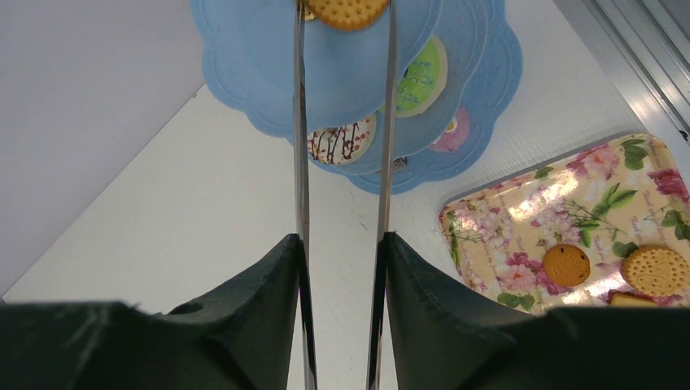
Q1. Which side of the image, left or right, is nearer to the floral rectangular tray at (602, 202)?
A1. right

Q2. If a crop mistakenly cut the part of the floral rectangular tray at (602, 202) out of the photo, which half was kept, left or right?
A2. left

